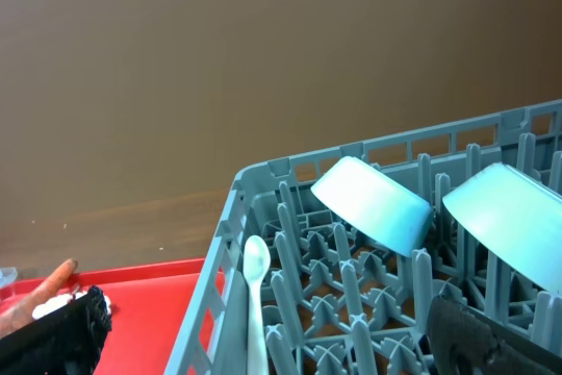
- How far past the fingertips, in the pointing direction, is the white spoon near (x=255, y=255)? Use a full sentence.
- The remaining forward travel before the fingers are even with the white spoon near (x=255, y=255) is 21.1cm.
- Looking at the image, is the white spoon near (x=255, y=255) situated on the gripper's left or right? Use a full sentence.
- To bring the tool in line with the white spoon near (x=255, y=255), nudge it left.
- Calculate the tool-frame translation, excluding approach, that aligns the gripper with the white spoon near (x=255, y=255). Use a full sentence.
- In the gripper's frame, pointing the fingers straight at the white spoon near (x=255, y=255) calls for a shift of 1.4cm left and 13.5cm down.
